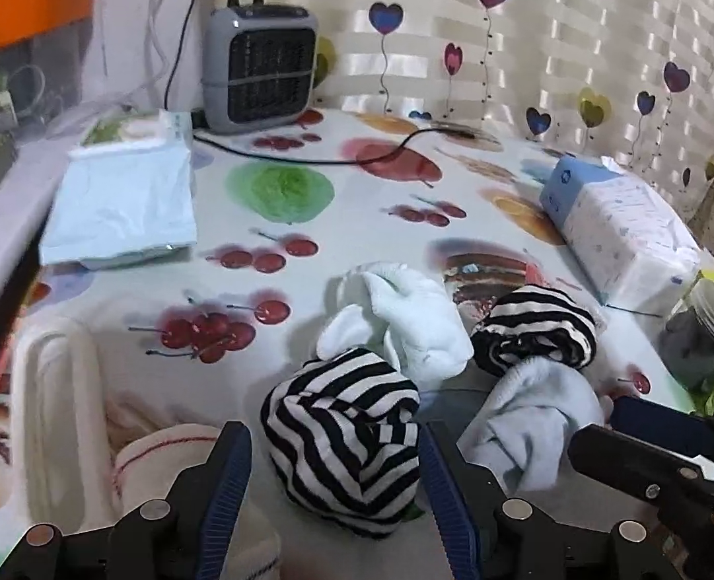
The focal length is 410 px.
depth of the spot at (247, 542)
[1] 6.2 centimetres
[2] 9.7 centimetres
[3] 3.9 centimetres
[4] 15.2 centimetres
[2]
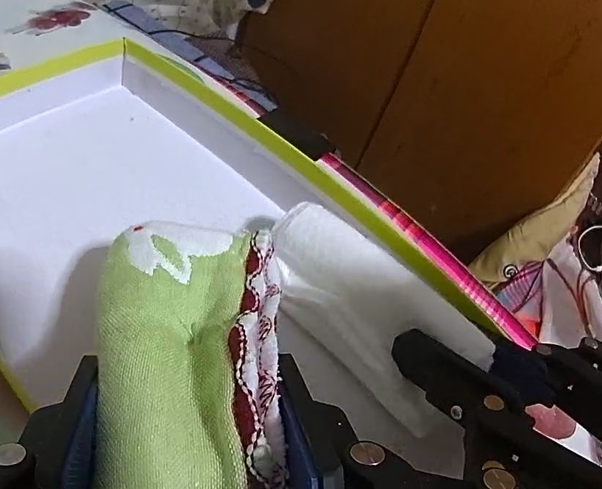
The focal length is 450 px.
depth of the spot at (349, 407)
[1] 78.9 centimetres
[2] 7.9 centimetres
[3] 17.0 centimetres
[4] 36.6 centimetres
[3]
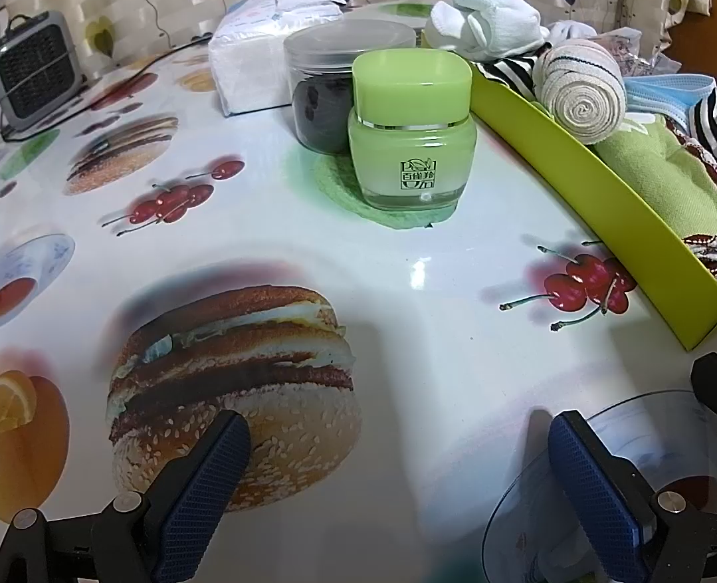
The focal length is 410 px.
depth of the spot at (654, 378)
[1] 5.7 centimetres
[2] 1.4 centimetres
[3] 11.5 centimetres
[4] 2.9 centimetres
[3]
